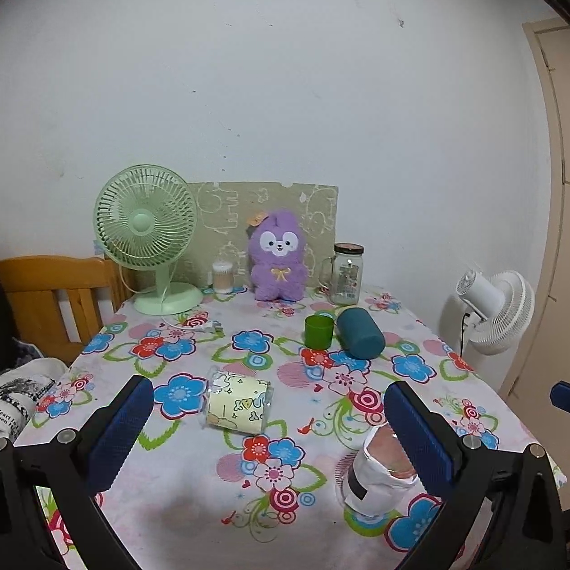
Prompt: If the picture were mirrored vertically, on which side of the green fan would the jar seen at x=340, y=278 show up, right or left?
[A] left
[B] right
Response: B

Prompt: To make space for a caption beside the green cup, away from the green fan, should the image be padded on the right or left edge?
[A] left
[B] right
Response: B

